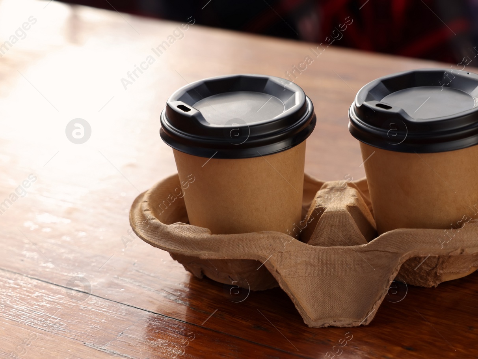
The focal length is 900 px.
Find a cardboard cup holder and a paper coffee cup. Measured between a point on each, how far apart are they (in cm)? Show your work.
Cardboard cup holder: at (343, 246), depth ~ 49.4 cm
Paper coffee cup: at (428, 146), depth ~ 46.2 cm
Gap in the image plane ~ 6.7 cm
Depth gap = 49.4 - 46.2 = 3.2 cm
Distance = sqrt(gap in the image plane**2 + depth gap**2) = sqrt(6.7**2 + 3.2**2) = 7.4 cm
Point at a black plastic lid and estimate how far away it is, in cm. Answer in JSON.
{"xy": [427, 111], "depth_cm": 47.3}
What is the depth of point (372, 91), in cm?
49.3
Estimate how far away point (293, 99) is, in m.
0.487
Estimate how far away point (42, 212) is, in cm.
59.5
